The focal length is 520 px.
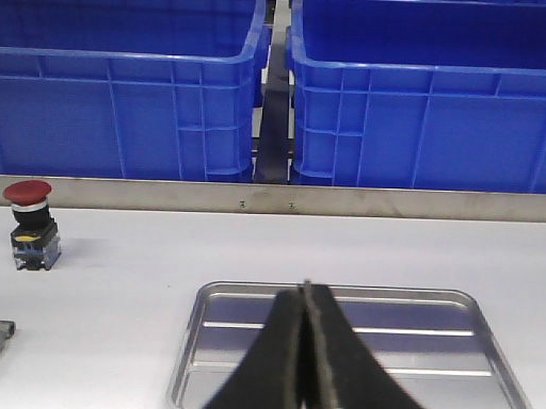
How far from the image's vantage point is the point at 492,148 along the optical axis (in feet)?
1.882

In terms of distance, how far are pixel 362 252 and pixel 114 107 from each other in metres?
0.301

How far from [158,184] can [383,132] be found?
0.853 feet

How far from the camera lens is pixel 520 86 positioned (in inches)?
20.80

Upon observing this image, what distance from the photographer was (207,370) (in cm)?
38.2

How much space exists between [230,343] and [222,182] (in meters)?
0.242

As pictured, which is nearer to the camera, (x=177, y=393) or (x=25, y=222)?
(x=177, y=393)

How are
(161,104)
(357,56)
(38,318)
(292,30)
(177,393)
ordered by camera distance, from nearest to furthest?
(177,393), (38,318), (161,104), (292,30), (357,56)

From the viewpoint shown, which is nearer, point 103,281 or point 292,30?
point 103,281

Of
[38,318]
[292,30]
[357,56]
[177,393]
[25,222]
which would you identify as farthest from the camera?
[357,56]

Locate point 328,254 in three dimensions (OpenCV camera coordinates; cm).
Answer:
(5.7, 5.0, 53.3)

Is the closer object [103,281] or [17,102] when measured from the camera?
[103,281]

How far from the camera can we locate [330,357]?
8.5cm

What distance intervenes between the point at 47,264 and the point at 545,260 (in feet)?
1.585

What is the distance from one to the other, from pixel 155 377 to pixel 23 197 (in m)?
0.204

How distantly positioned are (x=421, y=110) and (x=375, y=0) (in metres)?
0.307

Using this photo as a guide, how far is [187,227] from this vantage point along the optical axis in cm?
57.9

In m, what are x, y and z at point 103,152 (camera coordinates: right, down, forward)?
(-0.189, -0.058, 0.598)

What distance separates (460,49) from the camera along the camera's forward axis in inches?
31.69

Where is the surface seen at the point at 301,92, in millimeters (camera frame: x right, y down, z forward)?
(30, -121, 560)

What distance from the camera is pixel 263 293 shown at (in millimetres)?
464

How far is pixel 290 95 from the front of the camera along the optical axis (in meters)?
0.849

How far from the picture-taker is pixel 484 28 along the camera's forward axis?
0.785 m
